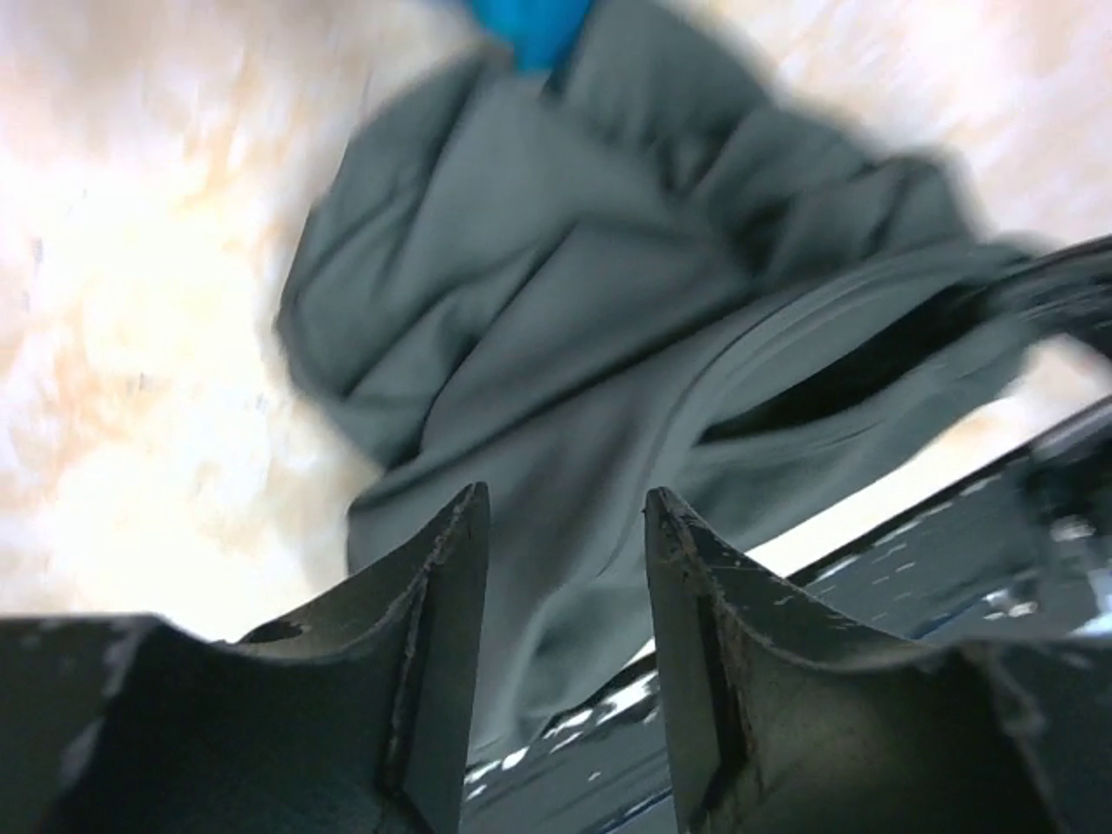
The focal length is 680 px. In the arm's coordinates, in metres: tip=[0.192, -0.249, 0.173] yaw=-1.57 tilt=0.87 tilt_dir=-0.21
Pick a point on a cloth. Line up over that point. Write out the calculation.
Cloth: at (615, 282)
Where the gripper would land: (506, 464)
Error right in the image ≈ 0.039 m
Error up in the image ≈ 0.066 m
Image right, in the arm's axes = (cos(yaw), sin(yaw)) = (cos(-1.57), sin(-1.57)) = (0.001, -1.000)
Image up, in the arm's axes = (-sin(yaw), cos(yaw)) = (1.000, 0.001)
Move = error right × image right + error up × image up = 0.039 × (0.001, -1.000) + 0.066 × (1.000, 0.001) = (0.066, -0.039) m
New position = tip + move = (0.192, -0.249) + (0.066, -0.039) = (0.258, -0.288) m
Length of the move = √(0.066² + (-0.039)²) = 0.077 m
Lined up before the move (within 0.02 m)? 0.077 ≥ 0.02, so no
